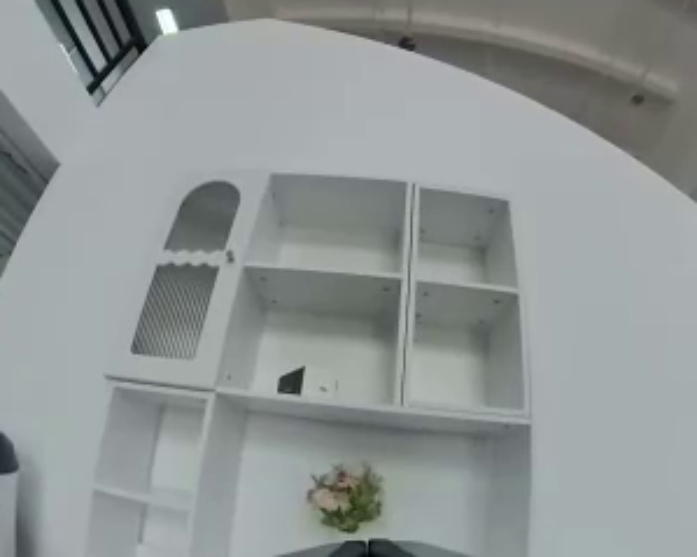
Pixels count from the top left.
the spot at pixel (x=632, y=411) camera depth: 34 inches
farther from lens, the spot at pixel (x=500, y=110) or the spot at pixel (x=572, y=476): the spot at pixel (x=500, y=110)
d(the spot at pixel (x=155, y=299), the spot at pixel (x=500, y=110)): 65 inches
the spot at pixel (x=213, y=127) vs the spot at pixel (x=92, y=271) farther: the spot at pixel (x=213, y=127)
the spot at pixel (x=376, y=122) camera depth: 59 inches
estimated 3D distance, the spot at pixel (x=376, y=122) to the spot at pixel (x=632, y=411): 57 inches
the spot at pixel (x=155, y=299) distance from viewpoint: 32 inches
